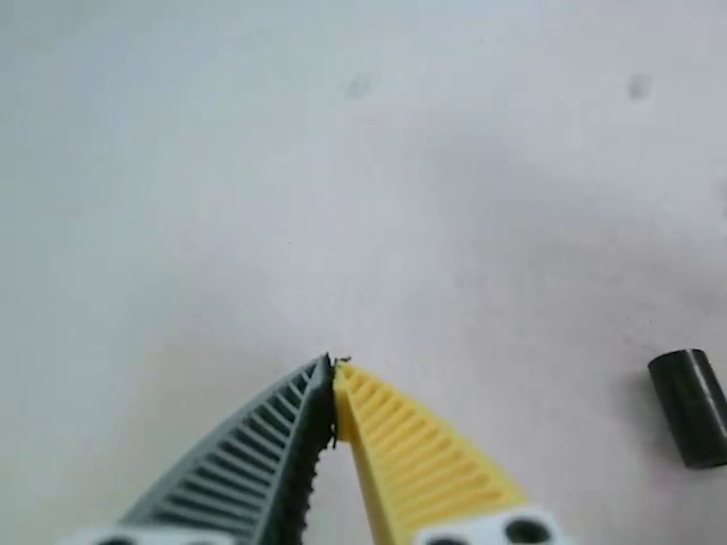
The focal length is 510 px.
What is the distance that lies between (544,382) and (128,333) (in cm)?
18.2

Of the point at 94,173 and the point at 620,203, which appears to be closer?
the point at 620,203

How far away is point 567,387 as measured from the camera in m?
0.190

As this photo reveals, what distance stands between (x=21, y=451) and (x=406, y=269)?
18.3 centimetres

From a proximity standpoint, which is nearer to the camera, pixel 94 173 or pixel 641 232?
pixel 641 232

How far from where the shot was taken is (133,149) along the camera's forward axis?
29.9cm

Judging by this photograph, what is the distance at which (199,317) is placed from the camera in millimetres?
232

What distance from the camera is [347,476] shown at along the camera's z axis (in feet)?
0.616

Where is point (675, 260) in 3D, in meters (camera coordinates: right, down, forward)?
(0.122, -0.006, 0.203)

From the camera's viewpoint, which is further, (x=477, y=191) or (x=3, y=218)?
(x=3, y=218)

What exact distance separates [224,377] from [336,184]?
0.346ft

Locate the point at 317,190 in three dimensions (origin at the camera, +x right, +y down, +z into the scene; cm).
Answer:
(-2.3, -4.3, 25.2)

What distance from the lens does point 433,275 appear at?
22.3 centimetres

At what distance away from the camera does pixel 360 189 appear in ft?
0.813

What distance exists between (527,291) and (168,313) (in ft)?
0.524

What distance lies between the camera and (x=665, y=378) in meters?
0.174

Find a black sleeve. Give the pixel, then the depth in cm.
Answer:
[688,407], 16.6 cm

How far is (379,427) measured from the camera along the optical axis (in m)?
0.107
